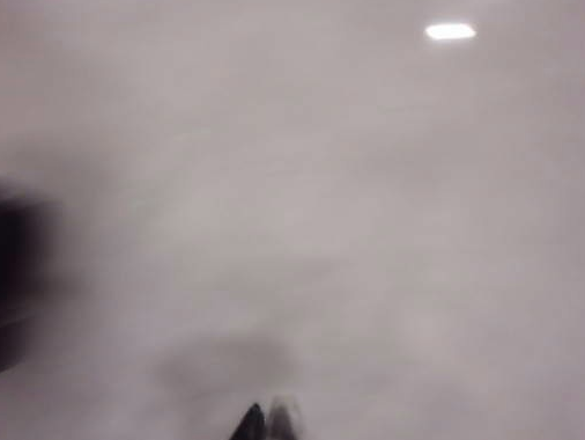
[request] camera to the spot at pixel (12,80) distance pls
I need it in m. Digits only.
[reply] 0.356
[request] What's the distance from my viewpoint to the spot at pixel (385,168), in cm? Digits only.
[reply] 30.4
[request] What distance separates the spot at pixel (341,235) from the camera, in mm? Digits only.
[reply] 317
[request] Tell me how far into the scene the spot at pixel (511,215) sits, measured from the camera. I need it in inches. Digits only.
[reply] 11.4
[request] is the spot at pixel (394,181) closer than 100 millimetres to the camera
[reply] No.
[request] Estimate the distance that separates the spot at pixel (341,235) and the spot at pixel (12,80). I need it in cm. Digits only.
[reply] 24.2
